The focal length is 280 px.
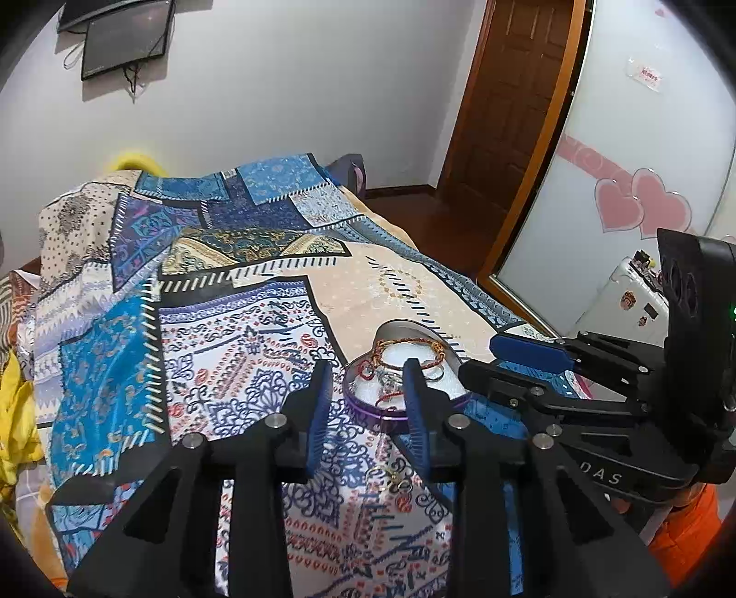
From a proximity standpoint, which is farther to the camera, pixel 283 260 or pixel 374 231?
pixel 374 231

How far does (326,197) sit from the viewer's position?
632 millimetres

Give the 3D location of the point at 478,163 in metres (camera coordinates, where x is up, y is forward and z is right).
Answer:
(0.925, 1.698, 0.760)

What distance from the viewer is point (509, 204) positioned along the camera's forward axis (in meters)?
1.606

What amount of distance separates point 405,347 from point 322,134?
1450 millimetres

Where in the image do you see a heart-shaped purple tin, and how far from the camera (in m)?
(368,411), 0.189 m

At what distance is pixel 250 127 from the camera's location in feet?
3.546

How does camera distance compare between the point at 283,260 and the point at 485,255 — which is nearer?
the point at 283,260

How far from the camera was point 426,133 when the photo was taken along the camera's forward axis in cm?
174.9

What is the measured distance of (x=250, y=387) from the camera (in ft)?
0.679

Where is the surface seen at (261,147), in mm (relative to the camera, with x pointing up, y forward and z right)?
(736, 1188, -532)

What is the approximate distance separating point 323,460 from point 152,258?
34.4 centimetres

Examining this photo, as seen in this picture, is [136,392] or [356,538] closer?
[356,538]

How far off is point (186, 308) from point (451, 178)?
2.089 metres

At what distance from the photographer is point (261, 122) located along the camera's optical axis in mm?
1097

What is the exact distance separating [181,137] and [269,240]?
3.618ft

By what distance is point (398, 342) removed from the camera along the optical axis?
257 mm

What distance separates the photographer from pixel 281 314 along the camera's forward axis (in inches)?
10.59

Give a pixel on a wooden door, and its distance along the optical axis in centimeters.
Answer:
[510, 91], 127.4 centimeters
